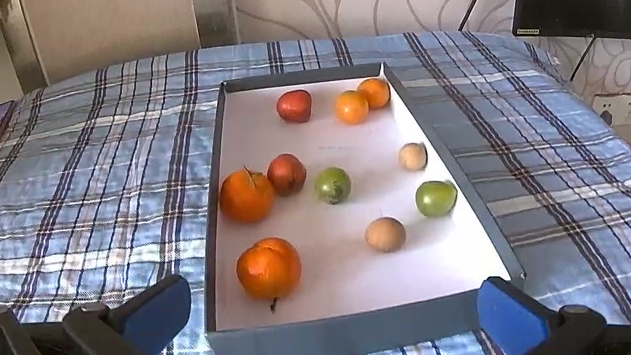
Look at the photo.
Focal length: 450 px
I need the tray @ (451, 168) at the fruits. Do I move it left or right in the picture?
left
Robot gripper fingers open to 4 cm: is one of the fruits too wide to fit between them? (yes/no)
No
